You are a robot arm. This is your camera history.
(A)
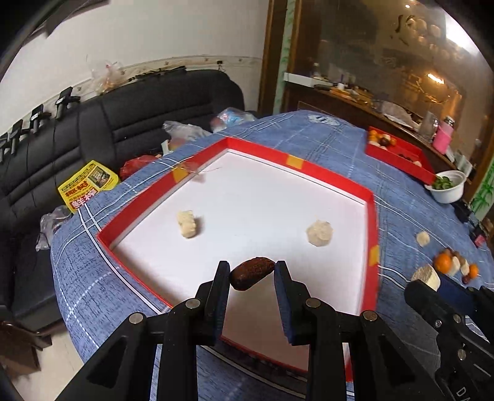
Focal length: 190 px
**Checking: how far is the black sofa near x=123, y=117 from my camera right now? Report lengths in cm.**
73.2

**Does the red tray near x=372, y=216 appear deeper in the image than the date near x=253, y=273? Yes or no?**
yes

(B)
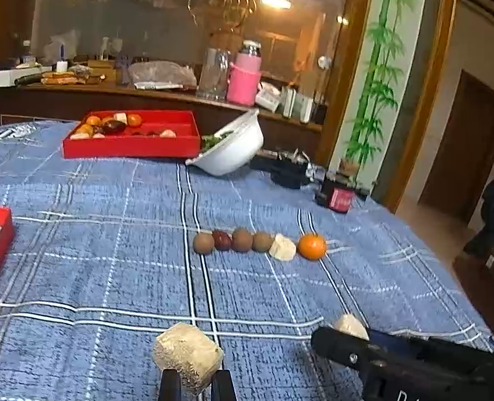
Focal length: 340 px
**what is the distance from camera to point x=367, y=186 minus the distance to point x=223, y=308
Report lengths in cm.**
85.2

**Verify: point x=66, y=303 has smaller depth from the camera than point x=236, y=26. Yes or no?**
yes

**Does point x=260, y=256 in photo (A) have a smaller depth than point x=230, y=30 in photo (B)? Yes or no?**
yes

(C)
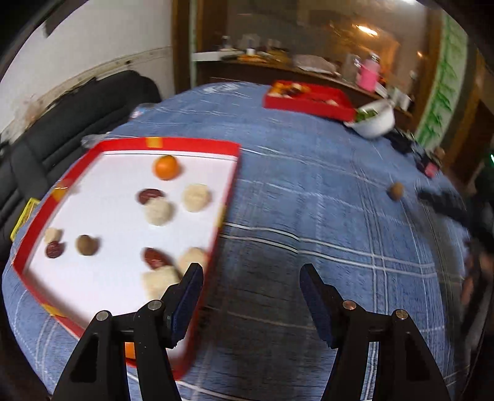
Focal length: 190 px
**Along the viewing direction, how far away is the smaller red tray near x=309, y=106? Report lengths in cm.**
39.4

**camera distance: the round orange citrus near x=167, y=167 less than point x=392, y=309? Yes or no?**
no

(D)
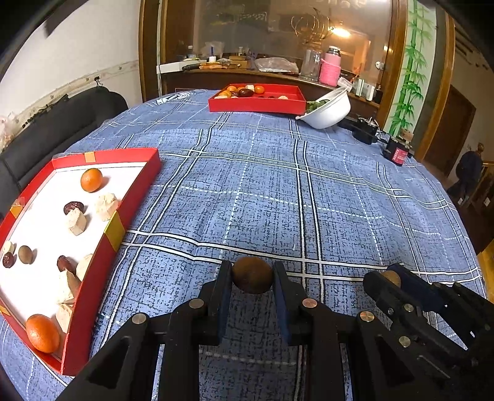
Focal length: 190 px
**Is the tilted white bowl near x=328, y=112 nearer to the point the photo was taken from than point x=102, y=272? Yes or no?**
no

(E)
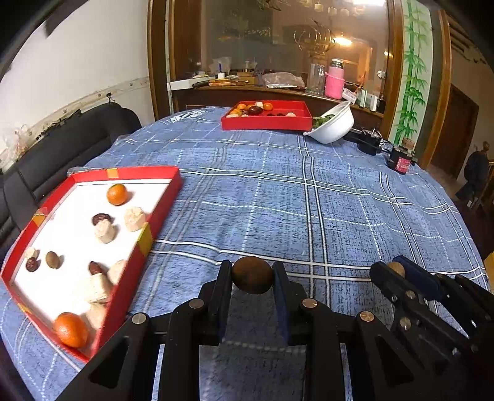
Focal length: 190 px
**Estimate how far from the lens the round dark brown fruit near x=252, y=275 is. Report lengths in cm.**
10.6

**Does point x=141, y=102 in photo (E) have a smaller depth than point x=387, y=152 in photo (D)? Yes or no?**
no

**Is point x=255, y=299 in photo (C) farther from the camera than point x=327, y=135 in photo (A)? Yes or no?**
no

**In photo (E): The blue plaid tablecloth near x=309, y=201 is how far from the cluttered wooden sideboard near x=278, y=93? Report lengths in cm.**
69.5

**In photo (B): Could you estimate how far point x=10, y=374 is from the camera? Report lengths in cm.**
14.8

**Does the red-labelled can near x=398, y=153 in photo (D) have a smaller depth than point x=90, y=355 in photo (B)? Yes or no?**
no

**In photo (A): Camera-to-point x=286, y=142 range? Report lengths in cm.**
38.4

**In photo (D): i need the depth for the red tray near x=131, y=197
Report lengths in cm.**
16.3

